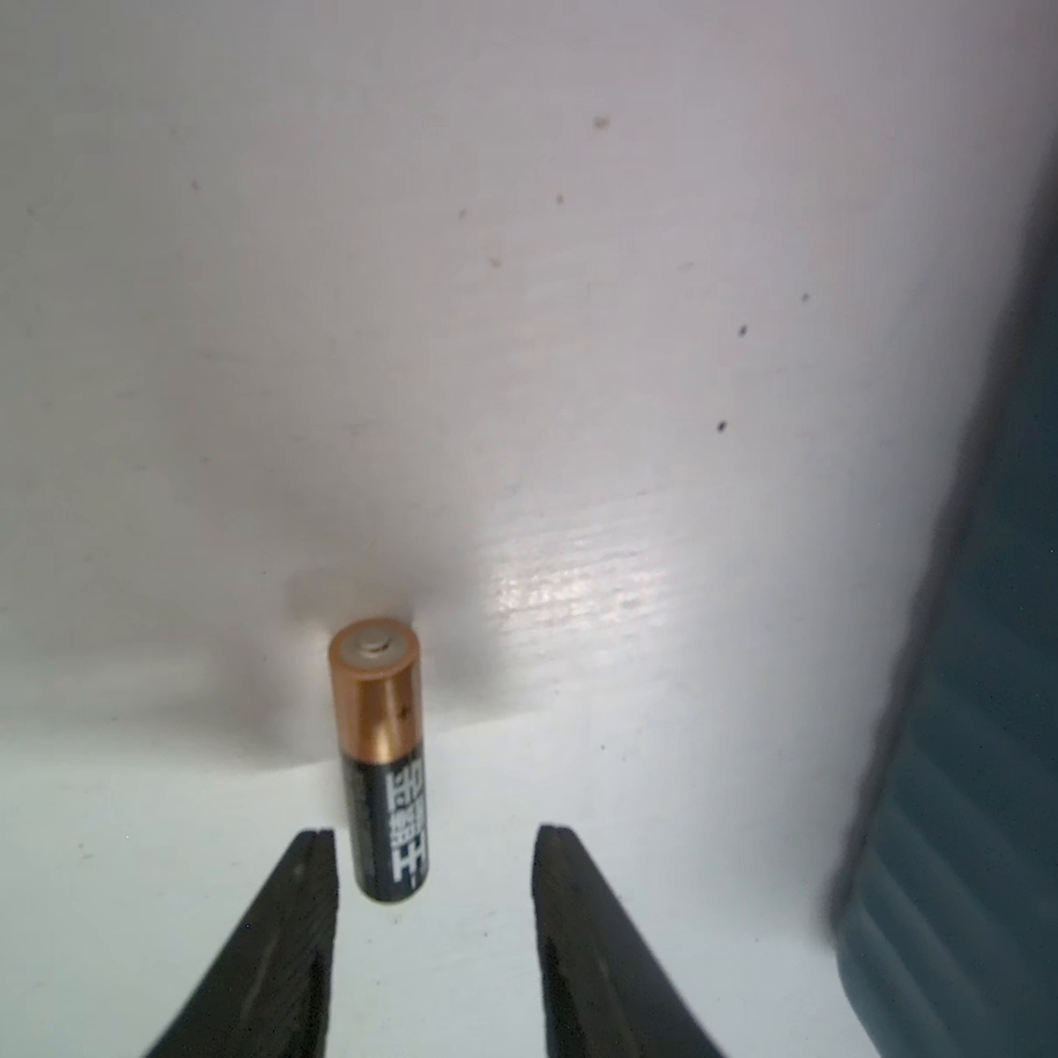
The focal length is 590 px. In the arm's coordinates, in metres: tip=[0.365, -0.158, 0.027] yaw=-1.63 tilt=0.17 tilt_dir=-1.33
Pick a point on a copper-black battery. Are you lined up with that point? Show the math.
Copper-black battery: at (382, 733)
Where the gripper would land: (436, 818)
Offset right in the image ≈ -0.008 m
Offset up in the image ≈ 0.023 m
Image right, in the arm's axes = (cos(yaw), sin(yaw)) = (cos(-1.63), sin(-1.63)) = (-0.059, -0.998)
Image up, in the arm's axes = (-sin(yaw), cos(yaw)) = (0.998, -0.059)
Move = offset right × image right + offset up × image up = -0.008 × (-0.059, -0.998) + 0.023 × (0.998, -0.059) = (0.023, 0.007) m
New position = tip + move = (0.365, -0.158) + (0.023, 0.007) = (0.388, -0.151) m
Length of the move = √(0.023² + 0.007²) = 0.024 m
Lined up (within 0.02 m)? 0.024 ≥ 0.02, so no
